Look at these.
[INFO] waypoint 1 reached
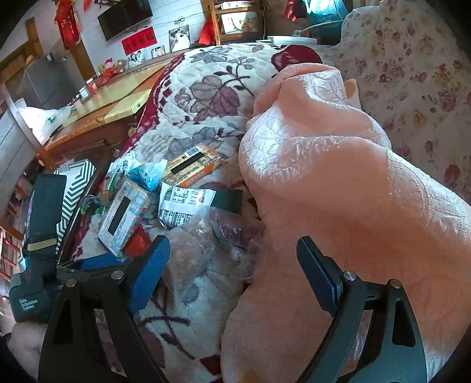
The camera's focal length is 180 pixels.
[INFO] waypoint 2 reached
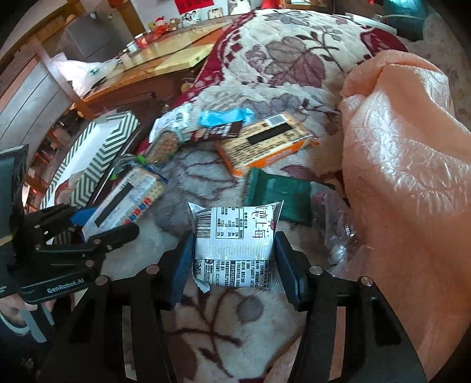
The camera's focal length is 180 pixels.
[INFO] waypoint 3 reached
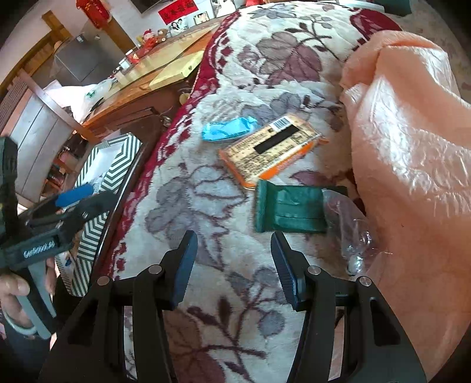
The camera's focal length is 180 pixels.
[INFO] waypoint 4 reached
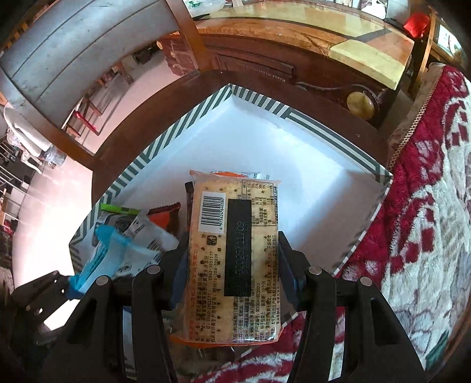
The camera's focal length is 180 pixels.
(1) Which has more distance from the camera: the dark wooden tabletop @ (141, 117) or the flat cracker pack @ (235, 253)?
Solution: Probably the dark wooden tabletop.
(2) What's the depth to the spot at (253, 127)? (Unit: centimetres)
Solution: It's about 20.7 cm away.
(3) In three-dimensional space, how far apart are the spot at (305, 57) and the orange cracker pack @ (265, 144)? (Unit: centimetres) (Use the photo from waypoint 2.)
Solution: Looks like 24.5 cm.
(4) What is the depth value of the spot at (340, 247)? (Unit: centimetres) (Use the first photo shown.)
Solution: The camera is 12.2 cm from the spot at (340, 247).
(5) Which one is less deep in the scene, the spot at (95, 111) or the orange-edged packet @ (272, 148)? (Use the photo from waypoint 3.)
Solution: The orange-edged packet @ (272, 148) sits closer.
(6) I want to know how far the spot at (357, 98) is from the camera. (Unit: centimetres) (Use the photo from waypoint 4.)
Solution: Somewhere near 31.1 cm.
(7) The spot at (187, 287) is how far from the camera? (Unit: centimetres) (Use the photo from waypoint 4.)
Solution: The depth is 9.0 cm.
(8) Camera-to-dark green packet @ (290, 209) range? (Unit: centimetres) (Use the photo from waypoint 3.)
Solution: The dark green packet @ (290, 209) sits about 16.7 cm away.
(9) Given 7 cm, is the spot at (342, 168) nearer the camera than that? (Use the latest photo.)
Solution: Nope
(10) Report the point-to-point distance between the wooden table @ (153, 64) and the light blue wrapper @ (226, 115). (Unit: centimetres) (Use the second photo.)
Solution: Roughly 56.1 cm.
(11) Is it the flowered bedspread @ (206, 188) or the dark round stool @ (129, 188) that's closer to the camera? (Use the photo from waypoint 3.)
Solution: Closer: the flowered bedspread
